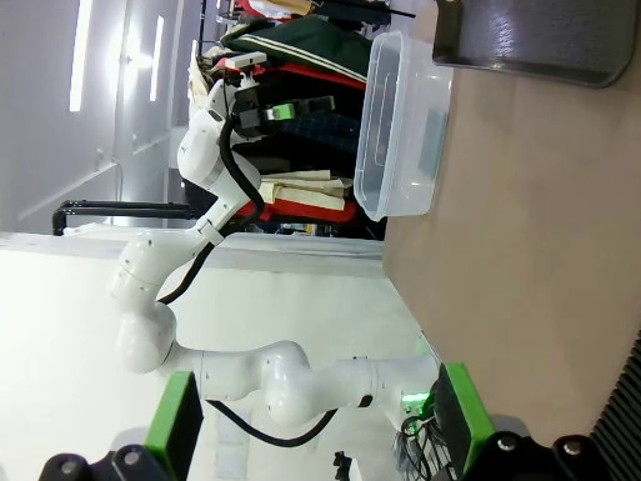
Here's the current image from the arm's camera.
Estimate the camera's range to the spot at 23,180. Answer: ~2.29 m
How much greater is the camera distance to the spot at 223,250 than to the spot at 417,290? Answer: ~1.34 m
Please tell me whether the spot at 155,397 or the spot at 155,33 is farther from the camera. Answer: the spot at 155,33
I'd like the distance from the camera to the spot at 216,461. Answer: ~2.30 m
